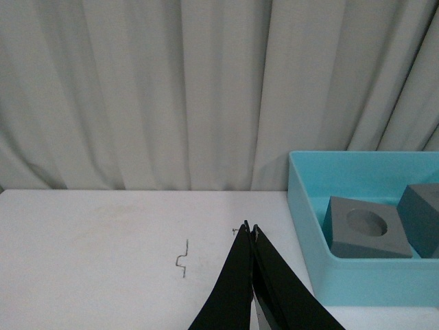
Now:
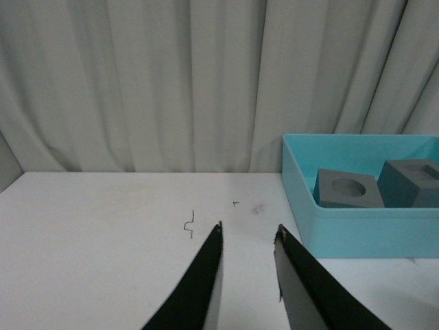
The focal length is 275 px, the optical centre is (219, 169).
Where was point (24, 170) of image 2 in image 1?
[4, 188]
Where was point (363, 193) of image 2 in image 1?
[384, 231]
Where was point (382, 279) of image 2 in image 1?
out of view
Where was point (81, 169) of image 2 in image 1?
[65, 186]
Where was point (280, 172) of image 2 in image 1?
[285, 190]
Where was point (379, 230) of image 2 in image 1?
[405, 281]
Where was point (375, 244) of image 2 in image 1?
[399, 293]
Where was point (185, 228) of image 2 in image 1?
[177, 264]
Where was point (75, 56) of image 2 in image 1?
[48, 65]
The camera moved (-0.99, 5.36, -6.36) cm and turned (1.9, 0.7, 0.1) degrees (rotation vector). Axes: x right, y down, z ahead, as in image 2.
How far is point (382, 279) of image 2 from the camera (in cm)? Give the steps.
Same point in image 1: out of view, so can't triangulate
Estimated depth ~ 38.3 cm
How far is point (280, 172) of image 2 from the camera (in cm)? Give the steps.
Same point in image 1: (285, 190)
Lens distortion: small
Without the rotation = (285, 190) rotated by (-1.9, -0.7, -0.1) degrees = (282, 199)
Parallax in y = 199 - 172 = 27 px
Pixels from centre = 199 - 169 = 30 px
Depth = (focal length * move down - pixels from centre * move ahead) / parallax = (275 * 5.36 - 30 * (-6.36)) / 27 = (1474 - (-190.8)) / 27 = 1664.8 / 27 = 61.7 cm
